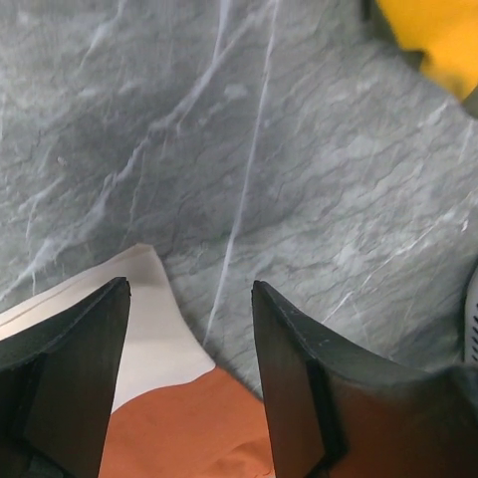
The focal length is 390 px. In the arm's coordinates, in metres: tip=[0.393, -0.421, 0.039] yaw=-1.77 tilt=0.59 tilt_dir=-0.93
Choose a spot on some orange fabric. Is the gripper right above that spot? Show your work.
Orange fabric: at (201, 428)
Spot straight below the gripper: (172, 263)
Offset right in the image ≈ 0.013 m
Offset up in the image ≈ -0.112 m
Image right, in the arm's axes = (cos(yaw), sin(yaw)) = (cos(-1.77), sin(-1.77)) = (-0.198, -0.980)
Image up, in the arm's axes = (-sin(yaw), cos(yaw)) = (0.980, -0.198)
Move = offset right × image right + offset up × image up = 0.013 × (-0.198, -0.980) + (-0.112) × (0.980, -0.198) = (-0.112, 0.009) m
Target = tip + move = (0.393, -0.421) + (-0.112, 0.009) = (0.281, -0.412) m
Distance to move = √((-0.112)² + 0.009²) = 0.112 m
Lined up (within 0.02 m)? 0.112 ≥ 0.02, so no
